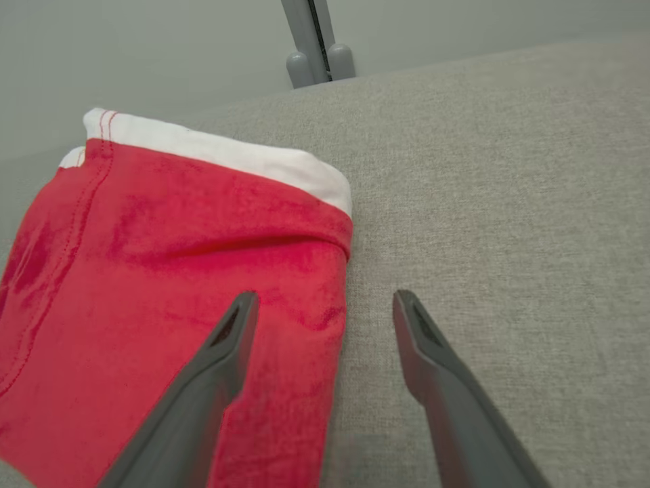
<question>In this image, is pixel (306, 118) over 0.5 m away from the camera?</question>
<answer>no</answer>
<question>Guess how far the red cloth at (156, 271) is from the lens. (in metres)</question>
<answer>From the look of it, the red cloth at (156, 271) is 0.143 m from the camera.</answer>
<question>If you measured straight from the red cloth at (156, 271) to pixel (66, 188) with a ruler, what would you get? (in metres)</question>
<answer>The estimated distance from pixel (66, 188) to the red cloth at (156, 271) is 0.063 m.</answer>
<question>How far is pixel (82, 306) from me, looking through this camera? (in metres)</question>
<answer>The estimated depth of pixel (82, 306) from the camera is 0.139 m.</answer>
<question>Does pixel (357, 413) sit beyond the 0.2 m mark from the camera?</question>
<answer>no</answer>
